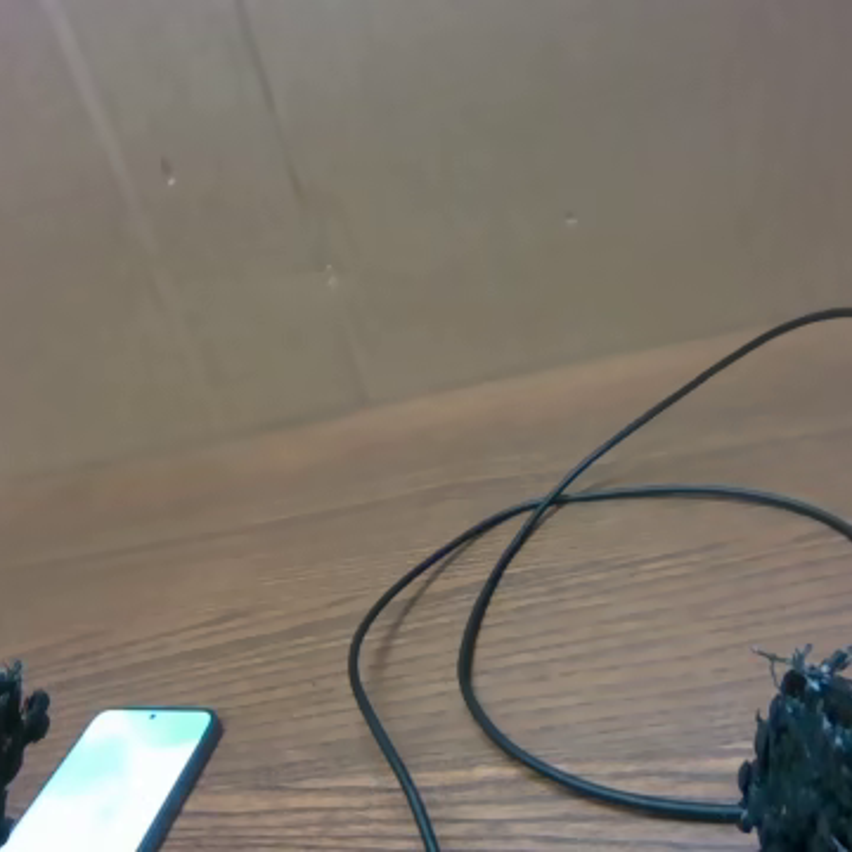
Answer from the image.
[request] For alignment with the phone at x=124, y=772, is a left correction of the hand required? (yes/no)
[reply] yes
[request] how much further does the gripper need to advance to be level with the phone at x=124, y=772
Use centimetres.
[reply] 17.7 centimetres
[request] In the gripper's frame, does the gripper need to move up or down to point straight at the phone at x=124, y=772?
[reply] down
